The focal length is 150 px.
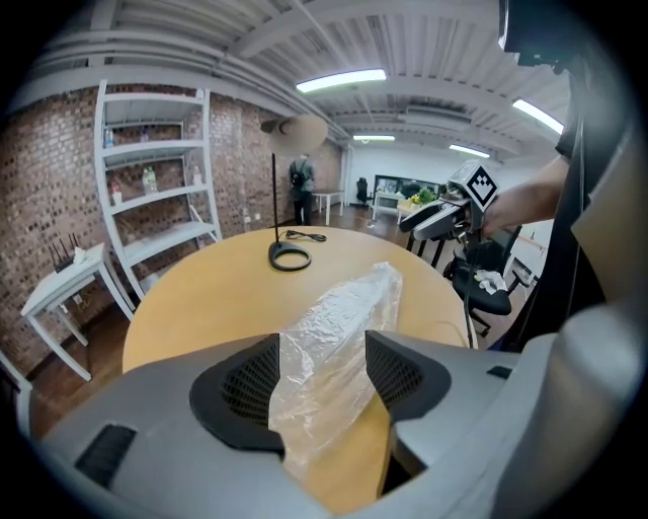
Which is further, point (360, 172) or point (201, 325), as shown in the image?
point (360, 172)

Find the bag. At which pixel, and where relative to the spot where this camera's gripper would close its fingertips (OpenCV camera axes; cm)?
(344, 315), offset (4.5, 7.9, 21.9)

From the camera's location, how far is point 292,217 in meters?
3.600

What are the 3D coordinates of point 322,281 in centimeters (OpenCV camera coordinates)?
(0.4, 7.1, 44.1)

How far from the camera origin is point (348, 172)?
565.5cm

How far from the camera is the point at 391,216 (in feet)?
16.207

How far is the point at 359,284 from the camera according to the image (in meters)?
0.427

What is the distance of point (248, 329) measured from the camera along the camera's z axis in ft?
0.930

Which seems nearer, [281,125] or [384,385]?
[384,385]

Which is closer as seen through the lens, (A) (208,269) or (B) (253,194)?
(A) (208,269)

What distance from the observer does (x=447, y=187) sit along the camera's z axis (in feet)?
0.789

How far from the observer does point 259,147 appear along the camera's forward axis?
2.256m

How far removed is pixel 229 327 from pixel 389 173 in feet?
21.420

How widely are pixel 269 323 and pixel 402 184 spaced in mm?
6449

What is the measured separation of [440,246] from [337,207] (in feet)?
14.308

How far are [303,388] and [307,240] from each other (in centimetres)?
57.9

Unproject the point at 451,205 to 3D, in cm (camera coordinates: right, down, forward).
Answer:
(23.8, -9.5, 22.4)

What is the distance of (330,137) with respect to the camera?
425.7 cm
